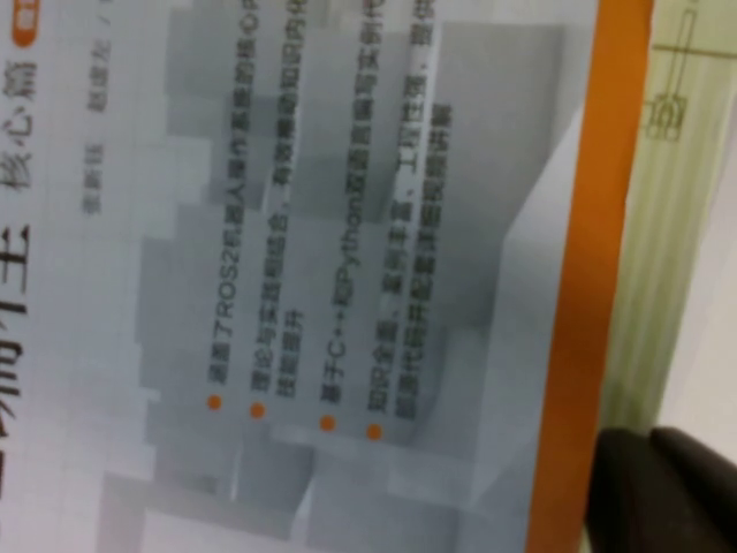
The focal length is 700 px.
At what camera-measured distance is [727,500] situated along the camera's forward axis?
0.091 meters

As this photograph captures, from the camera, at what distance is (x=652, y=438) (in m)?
0.111

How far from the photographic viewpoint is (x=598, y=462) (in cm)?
11.5

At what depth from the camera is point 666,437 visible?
4.33 inches
